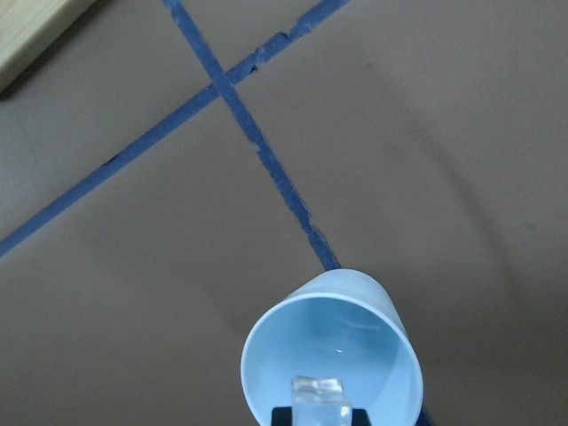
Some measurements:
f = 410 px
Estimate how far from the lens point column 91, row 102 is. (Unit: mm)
277
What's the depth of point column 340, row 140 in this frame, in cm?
24.2
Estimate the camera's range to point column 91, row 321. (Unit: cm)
29.7
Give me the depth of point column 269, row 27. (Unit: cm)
24.4
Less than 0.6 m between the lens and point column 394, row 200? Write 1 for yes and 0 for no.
1
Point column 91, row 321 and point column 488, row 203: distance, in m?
0.275
